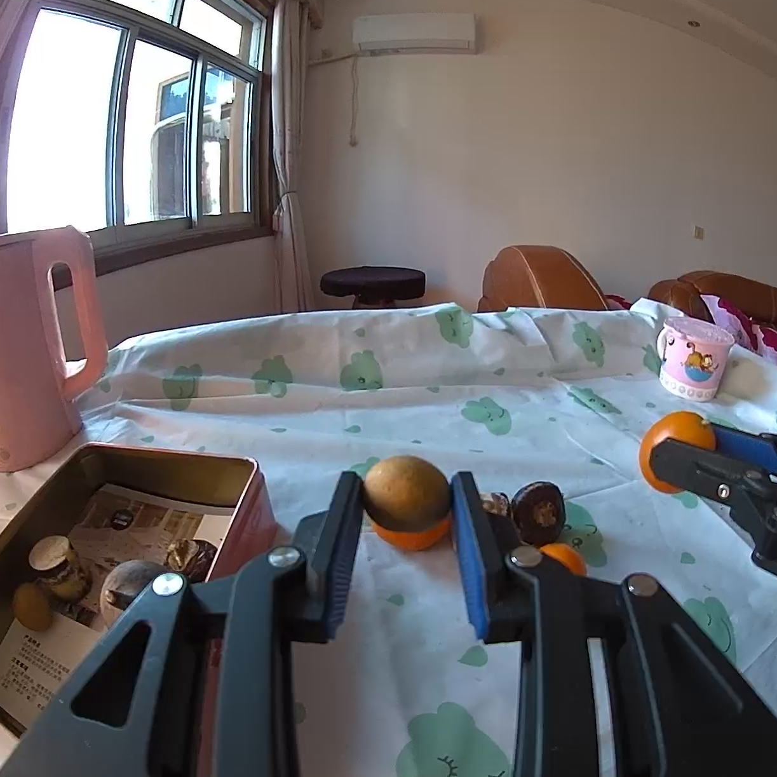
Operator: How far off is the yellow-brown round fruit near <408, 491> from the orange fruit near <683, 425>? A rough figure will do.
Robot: 0.12 metres
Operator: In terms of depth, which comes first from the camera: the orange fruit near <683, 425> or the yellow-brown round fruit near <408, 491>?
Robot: The yellow-brown round fruit
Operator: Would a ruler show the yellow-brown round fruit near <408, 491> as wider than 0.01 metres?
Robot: Yes
